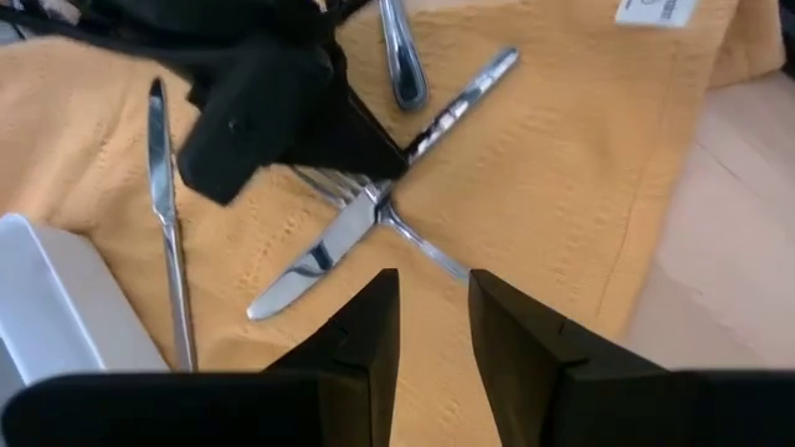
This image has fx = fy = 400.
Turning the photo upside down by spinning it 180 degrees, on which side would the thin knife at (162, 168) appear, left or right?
Right
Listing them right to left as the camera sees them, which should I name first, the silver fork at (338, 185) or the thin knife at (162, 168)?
The silver fork
